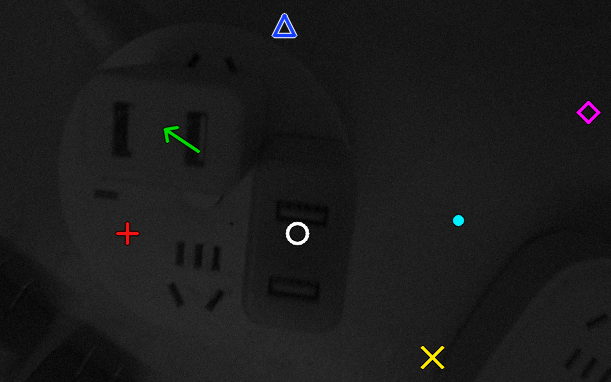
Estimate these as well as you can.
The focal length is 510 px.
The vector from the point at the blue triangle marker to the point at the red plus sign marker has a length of 3.5 inches.
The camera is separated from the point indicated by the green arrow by 4.7 inches.
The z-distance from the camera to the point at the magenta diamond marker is 7.4 inches.
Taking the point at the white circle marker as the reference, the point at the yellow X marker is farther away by 3.5 inches.
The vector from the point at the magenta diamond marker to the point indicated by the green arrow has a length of 6.0 inches.
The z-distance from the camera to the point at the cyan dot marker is 7.8 inches.
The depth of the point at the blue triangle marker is 7.2 inches.
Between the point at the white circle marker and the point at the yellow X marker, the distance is 4.6 inches.
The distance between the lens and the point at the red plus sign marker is 6.9 inches.
